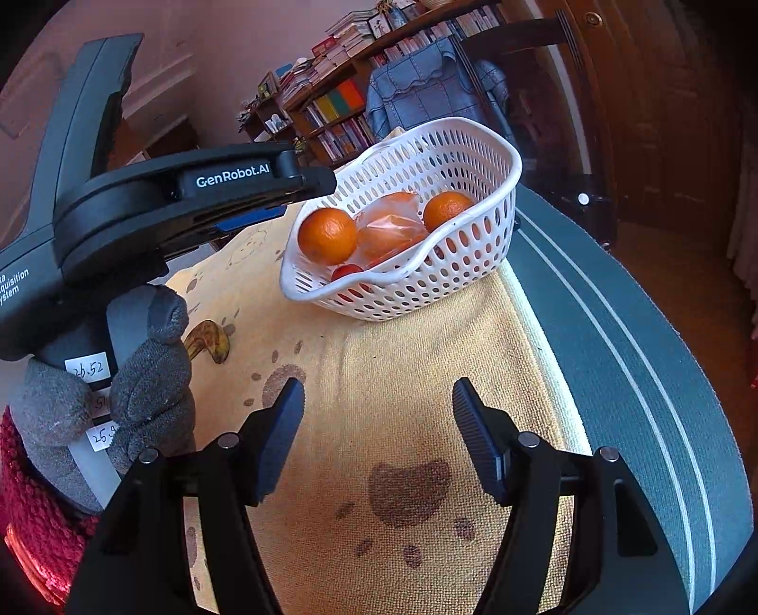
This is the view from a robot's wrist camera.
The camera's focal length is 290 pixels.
depth of the orange located at (327, 235)
17.1 cm
Compare the depth of the banana and the basket located at (459, 154); which is closer to the camera?
the basket
Can you estimate how wide the orange located at (327, 235) actually is?
3.8 cm
